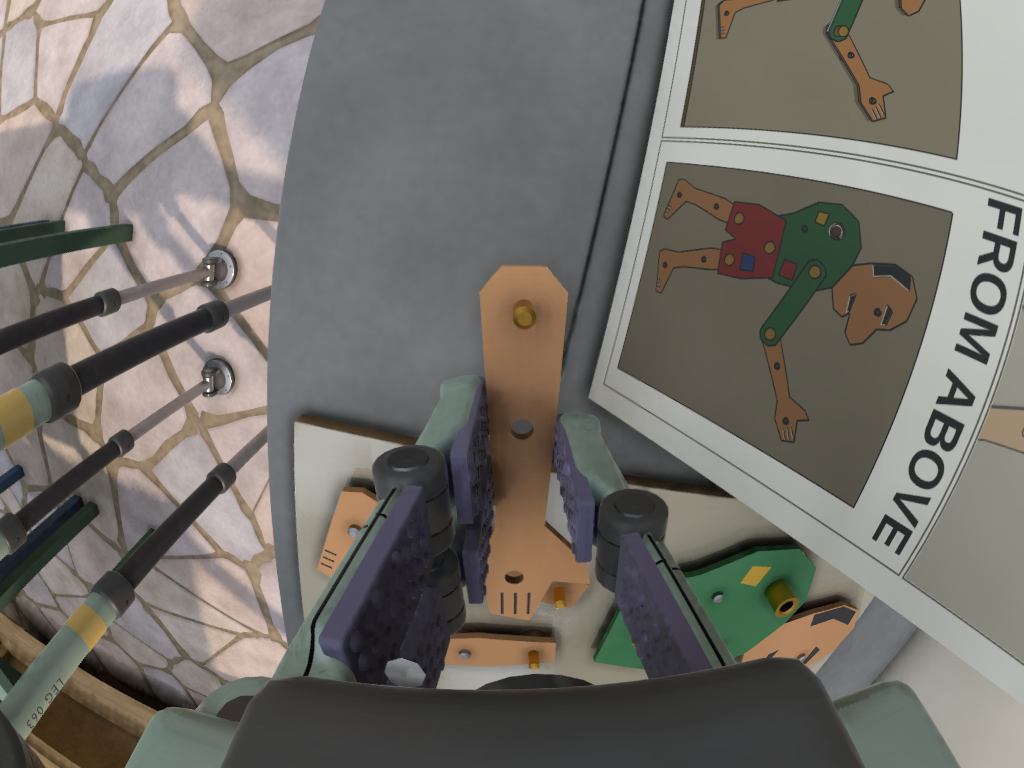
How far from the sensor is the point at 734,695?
0.02m

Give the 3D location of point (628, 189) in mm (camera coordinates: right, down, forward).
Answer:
(46, -77, 175)

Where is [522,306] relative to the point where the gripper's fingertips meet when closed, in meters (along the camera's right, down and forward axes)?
(-0.001, -0.043, -0.012)

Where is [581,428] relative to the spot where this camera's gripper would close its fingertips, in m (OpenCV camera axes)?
(0.016, -0.012, 0.001)

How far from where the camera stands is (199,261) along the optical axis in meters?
0.96

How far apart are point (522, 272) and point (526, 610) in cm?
12.5

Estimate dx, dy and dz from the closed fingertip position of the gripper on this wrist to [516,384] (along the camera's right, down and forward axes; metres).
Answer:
(-0.002, -0.024, 0.006)

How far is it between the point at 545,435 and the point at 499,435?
0.01m

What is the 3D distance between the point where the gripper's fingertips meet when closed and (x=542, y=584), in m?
0.06

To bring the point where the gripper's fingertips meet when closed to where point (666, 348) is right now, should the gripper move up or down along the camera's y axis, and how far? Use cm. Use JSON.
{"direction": "up", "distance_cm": 3.6}

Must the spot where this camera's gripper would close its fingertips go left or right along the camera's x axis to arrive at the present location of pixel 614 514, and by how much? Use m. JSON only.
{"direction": "right", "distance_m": 0.017}

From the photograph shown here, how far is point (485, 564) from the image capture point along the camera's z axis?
0.372ft

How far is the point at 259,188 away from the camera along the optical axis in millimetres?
913

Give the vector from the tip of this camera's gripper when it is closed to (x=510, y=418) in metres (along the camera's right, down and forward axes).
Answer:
(-0.004, -0.014, 0.010)

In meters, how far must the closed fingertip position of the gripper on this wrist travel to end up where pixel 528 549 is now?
0.04

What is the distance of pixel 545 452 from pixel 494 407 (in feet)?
0.07

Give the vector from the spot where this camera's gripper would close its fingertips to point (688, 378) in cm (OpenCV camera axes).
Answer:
(5.7, -2.6, 2.4)

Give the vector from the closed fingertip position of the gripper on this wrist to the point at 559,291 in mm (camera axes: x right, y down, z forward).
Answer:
(10, -49, -3)

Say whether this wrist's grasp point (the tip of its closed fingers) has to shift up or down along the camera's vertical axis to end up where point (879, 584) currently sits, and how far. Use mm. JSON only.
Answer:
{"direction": "down", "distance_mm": 30}

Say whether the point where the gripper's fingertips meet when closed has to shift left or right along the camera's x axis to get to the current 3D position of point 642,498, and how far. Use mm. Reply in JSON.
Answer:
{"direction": "right", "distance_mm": 24}
